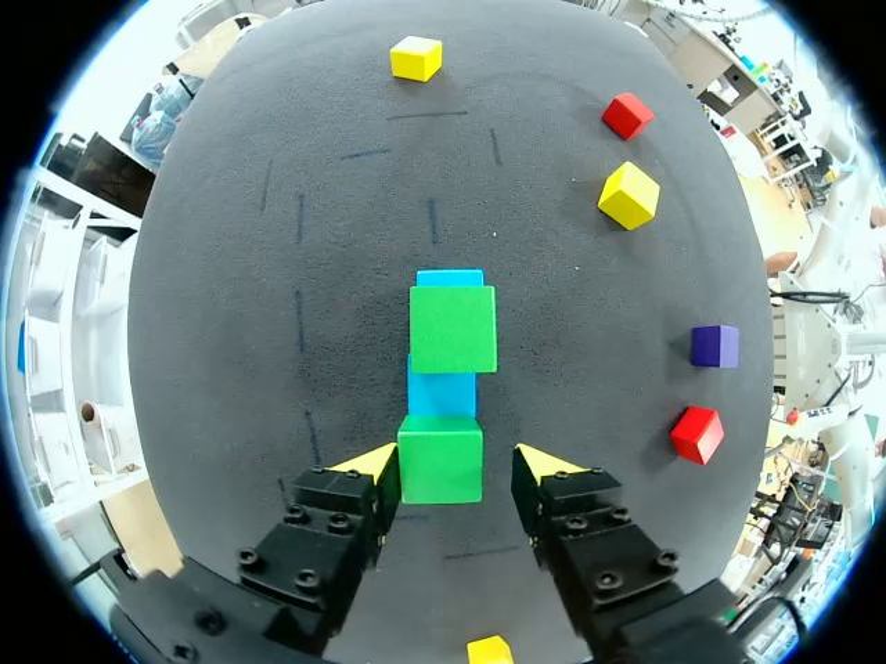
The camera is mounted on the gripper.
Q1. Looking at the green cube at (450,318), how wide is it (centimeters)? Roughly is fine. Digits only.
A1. 3

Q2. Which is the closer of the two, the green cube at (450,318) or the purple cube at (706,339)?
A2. green cube

